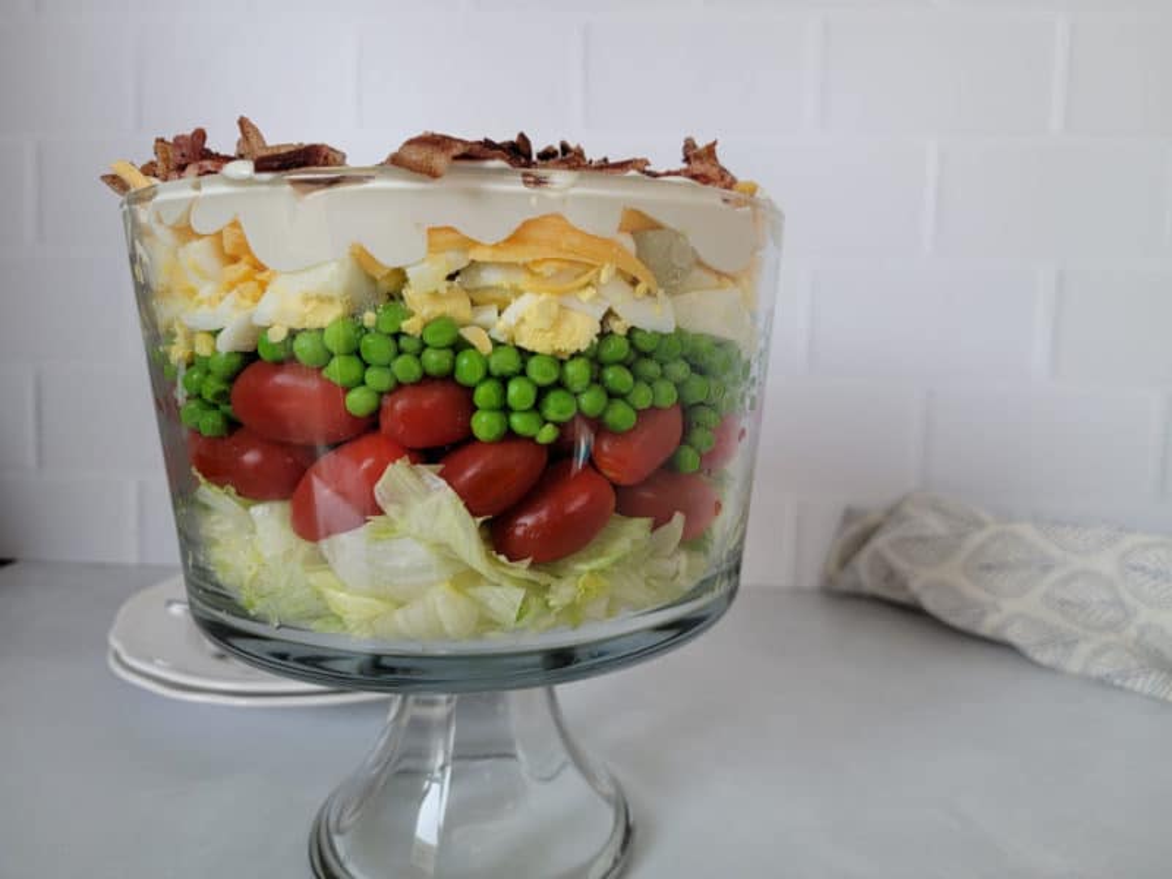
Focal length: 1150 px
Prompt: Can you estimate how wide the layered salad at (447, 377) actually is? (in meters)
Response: 0.185 meters

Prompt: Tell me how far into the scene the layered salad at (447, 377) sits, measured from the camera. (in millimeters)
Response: 340 millimeters

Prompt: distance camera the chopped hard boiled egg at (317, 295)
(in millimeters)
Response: 341 millimeters

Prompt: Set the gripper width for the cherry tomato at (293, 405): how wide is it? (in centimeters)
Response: 2.4 centimeters

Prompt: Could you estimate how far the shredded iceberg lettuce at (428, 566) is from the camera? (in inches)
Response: 13.8 inches

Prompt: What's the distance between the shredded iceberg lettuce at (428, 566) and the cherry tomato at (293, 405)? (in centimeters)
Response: 6.4 centimeters

